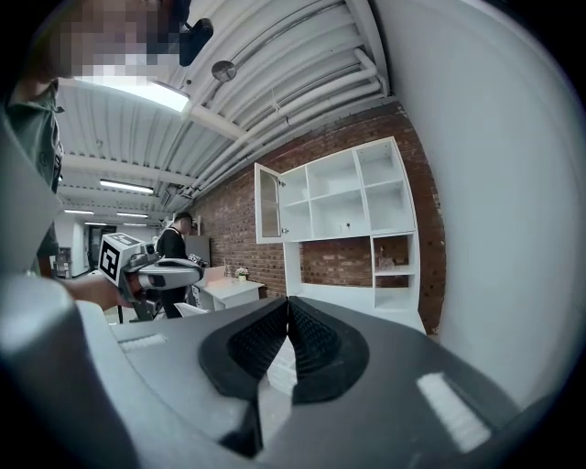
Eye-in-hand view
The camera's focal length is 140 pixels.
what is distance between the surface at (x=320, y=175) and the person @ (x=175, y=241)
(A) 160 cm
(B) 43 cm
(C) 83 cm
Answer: A
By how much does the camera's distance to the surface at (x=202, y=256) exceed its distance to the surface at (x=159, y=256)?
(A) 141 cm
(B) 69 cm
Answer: A
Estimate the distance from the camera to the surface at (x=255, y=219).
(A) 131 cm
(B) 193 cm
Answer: B
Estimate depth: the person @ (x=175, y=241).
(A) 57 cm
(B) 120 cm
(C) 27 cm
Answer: B
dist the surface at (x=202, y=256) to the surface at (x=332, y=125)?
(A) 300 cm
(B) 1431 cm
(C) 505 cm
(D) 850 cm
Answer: A
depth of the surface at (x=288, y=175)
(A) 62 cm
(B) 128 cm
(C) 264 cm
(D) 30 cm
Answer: B
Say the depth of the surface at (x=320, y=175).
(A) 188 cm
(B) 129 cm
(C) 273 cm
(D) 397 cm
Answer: B
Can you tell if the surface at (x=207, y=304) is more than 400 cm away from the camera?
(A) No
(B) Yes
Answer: A
